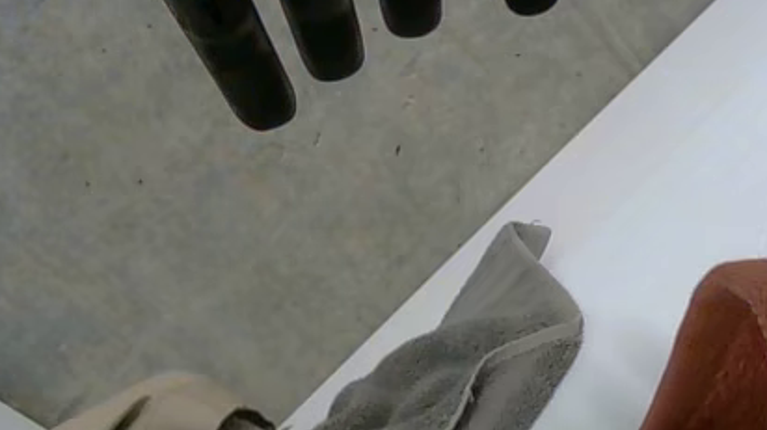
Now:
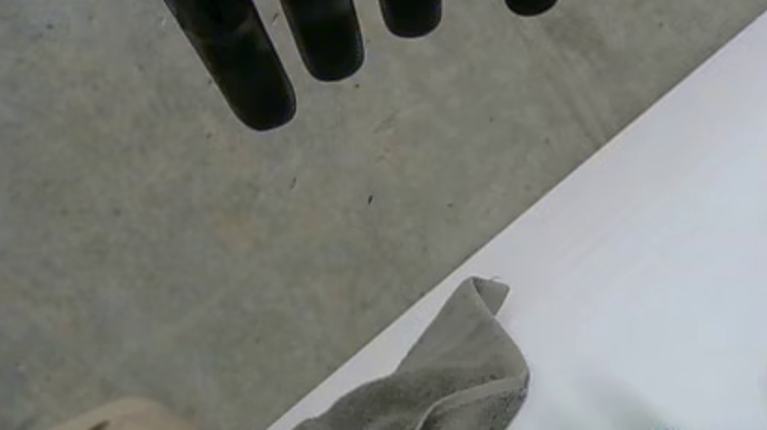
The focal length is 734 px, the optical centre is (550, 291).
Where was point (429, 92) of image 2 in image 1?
[450, 30]
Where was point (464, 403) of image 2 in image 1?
[516, 353]
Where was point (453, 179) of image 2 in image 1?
[482, 122]
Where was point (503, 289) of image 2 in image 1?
[545, 232]
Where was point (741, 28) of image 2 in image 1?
out of view
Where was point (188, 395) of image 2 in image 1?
[231, 364]
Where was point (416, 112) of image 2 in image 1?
[438, 53]
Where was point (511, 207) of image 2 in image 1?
[545, 148]
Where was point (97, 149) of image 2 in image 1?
[113, 117]
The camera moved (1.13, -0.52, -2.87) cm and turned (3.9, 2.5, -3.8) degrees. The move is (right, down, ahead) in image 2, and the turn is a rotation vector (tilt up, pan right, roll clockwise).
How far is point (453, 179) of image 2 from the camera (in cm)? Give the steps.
In image 1: (482, 122)
Lens distortion: small
Corrected for the turn = (482, 122) rotated by (-3.9, -2.5, 3.8) degrees = (460, 168)
Disparity in y = 168 - 179 = -11 px
Pixels from centre = 168 - 291 = -123 px
Depth = (focal length × move down - pixels from centre × move ahead) / disparity = (734 × (-0.52) - (-123) × (-2.87)) / (-11) = (-381.68 - 353.01) / (-11) = -734.69 / (-11) = 66.8 cm
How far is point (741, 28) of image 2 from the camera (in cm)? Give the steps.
In image 1: out of view, so can't triangulate
Depth by eye ≈ 72.7 cm
